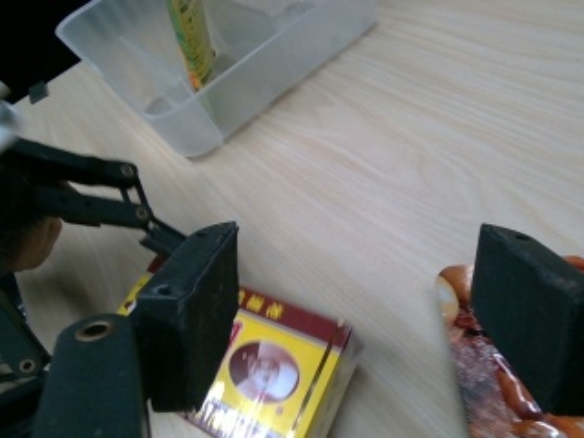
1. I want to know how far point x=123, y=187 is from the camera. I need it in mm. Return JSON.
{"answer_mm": 210}
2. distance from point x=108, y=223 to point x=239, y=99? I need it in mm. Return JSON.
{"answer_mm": 142}
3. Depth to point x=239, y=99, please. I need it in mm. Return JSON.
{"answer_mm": 298}
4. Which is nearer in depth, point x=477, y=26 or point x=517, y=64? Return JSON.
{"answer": "point x=517, y=64"}
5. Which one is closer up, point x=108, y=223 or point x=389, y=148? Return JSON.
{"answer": "point x=108, y=223"}
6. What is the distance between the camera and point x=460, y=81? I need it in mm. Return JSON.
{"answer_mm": 271}
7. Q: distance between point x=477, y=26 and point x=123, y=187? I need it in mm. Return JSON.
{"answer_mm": 284}
